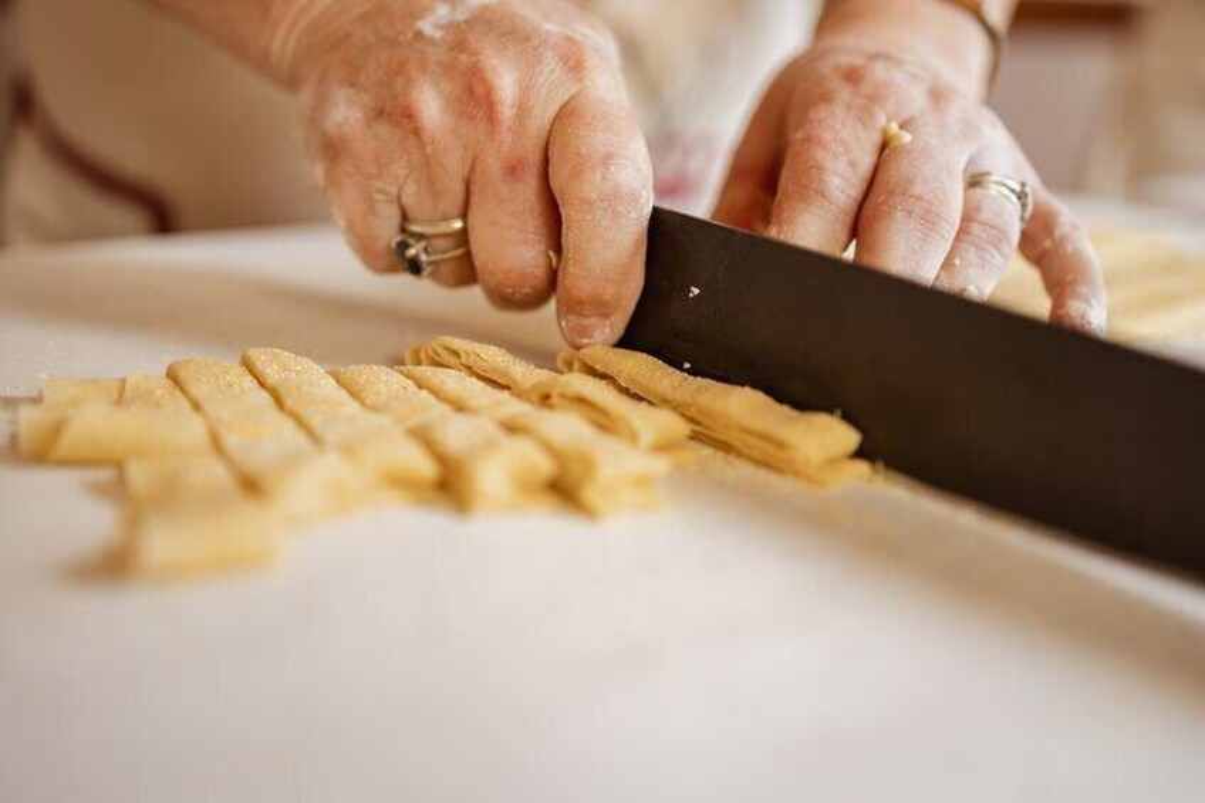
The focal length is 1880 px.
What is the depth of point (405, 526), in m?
0.38
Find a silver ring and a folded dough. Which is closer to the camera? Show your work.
Silver ring: pixel (422, 248), depth ≈ 47.8 cm
Folded dough: pixel (735, 417), depth ≈ 41.6 cm
Compare the depths: 41.6 < 47.8
Closer to the camera: folded dough
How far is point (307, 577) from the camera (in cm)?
36.2
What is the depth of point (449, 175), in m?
0.46
